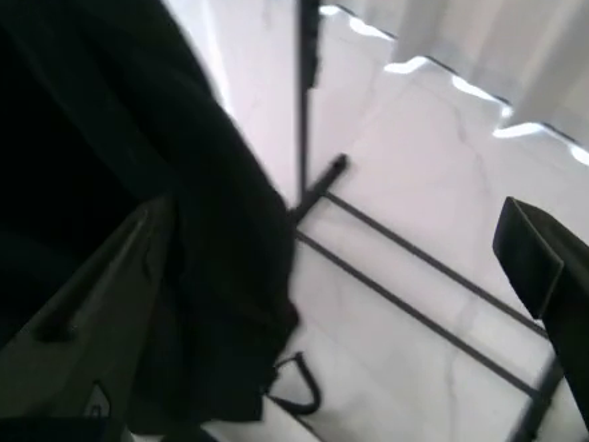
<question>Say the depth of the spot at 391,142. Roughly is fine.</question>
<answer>50 in</answer>
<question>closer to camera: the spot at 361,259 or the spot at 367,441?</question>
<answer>the spot at 367,441</answer>
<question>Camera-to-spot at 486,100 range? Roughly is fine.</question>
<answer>52 in</answer>
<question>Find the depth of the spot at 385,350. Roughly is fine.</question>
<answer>39 in</answer>
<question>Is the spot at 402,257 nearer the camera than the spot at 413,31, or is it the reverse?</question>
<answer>the spot at 402,257</answer>
